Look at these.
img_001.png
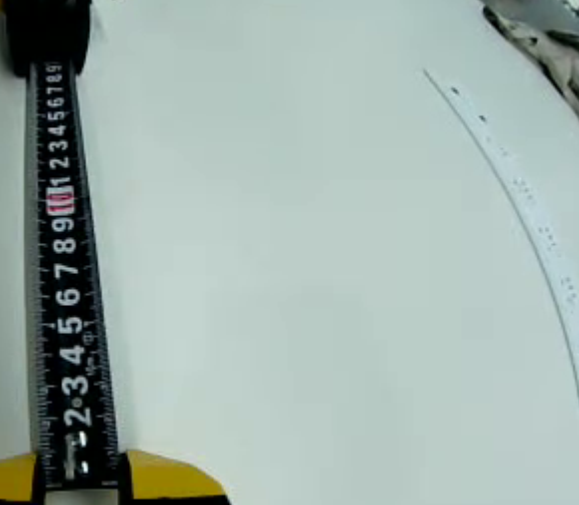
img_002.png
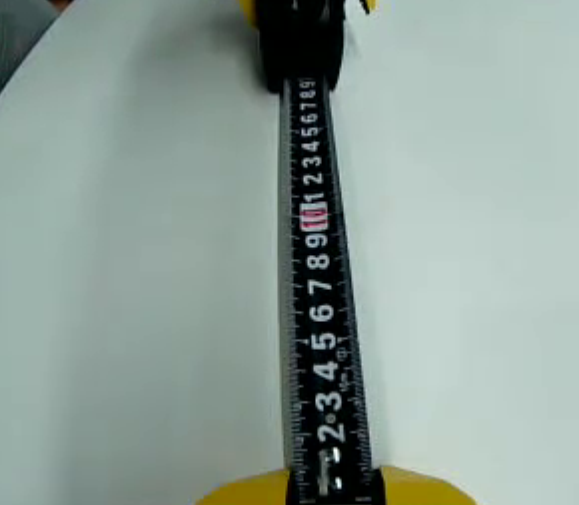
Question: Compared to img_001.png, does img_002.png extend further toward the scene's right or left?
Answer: left

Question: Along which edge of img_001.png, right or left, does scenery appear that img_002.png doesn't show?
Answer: right

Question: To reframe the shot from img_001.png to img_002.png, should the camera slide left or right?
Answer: left

